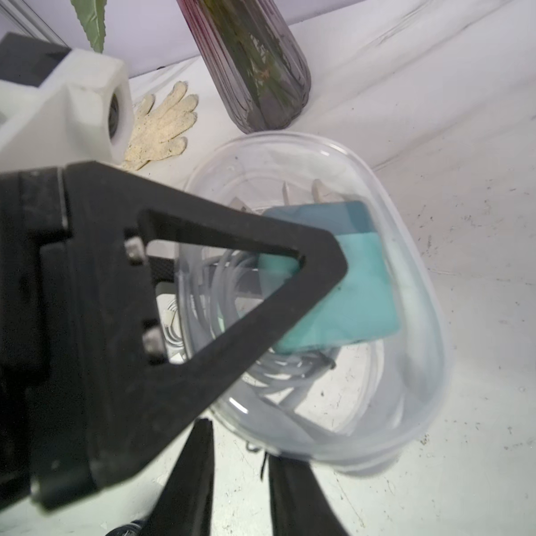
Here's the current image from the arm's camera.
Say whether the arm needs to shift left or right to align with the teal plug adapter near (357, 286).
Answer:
Right
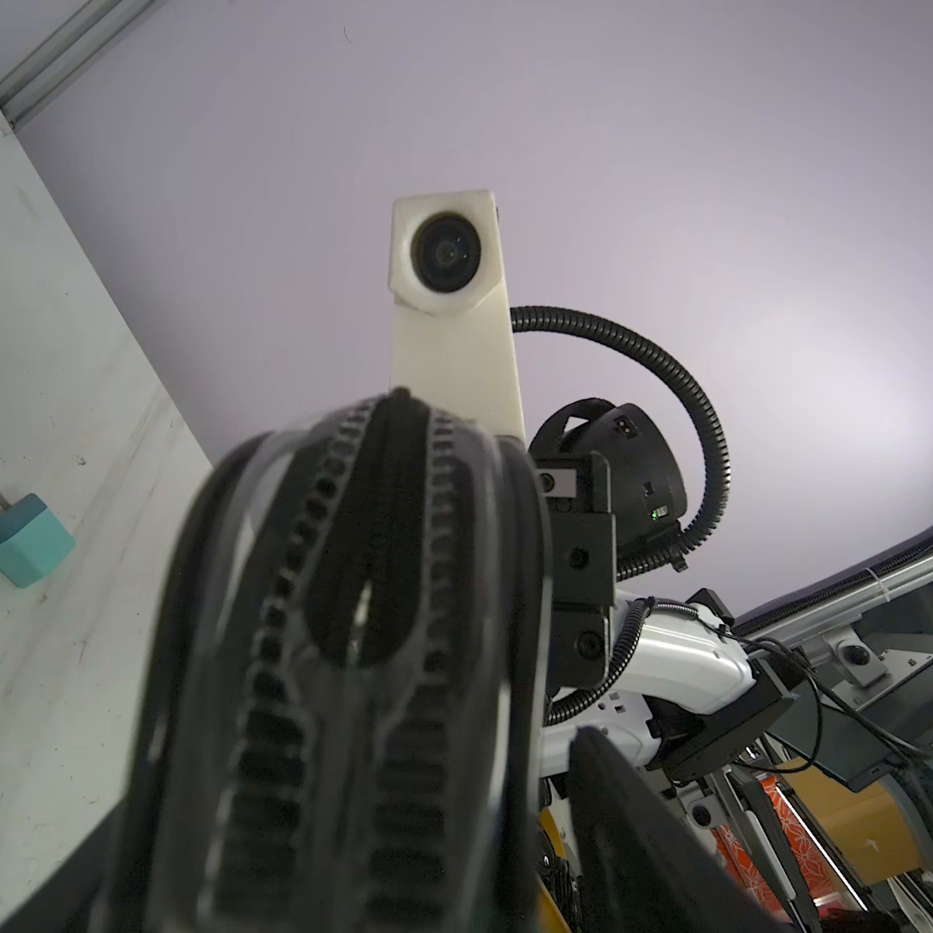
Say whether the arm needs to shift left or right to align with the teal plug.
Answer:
Left
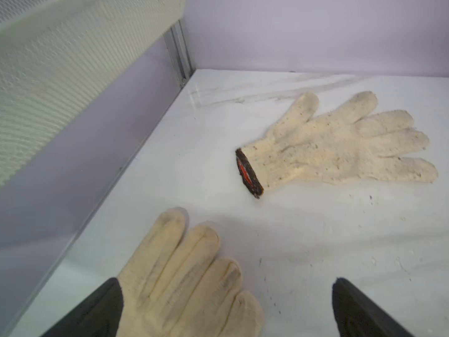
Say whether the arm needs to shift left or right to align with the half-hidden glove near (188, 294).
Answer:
Left
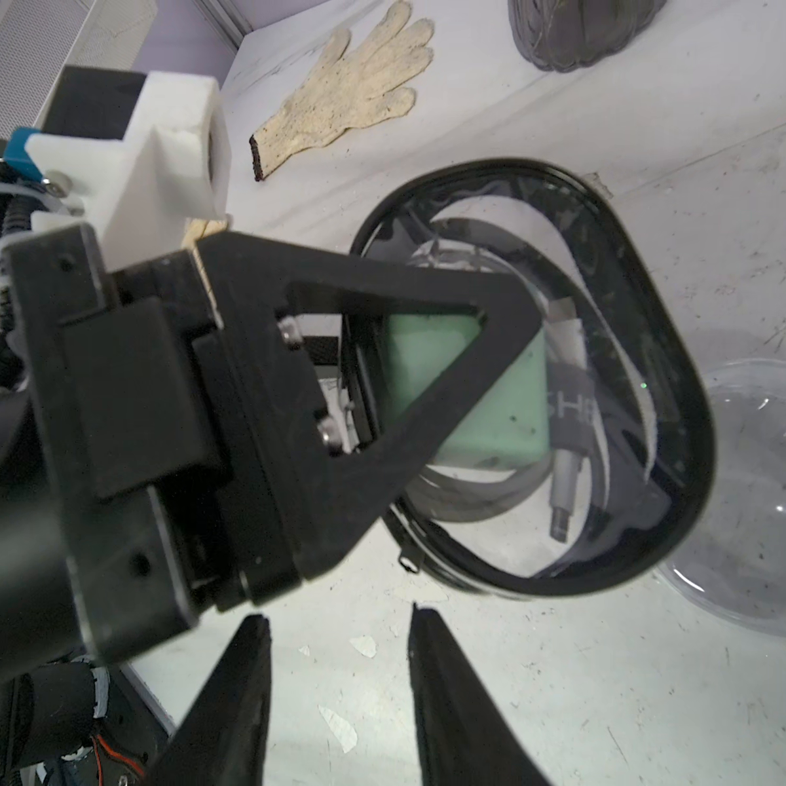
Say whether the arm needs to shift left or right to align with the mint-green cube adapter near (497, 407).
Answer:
Right
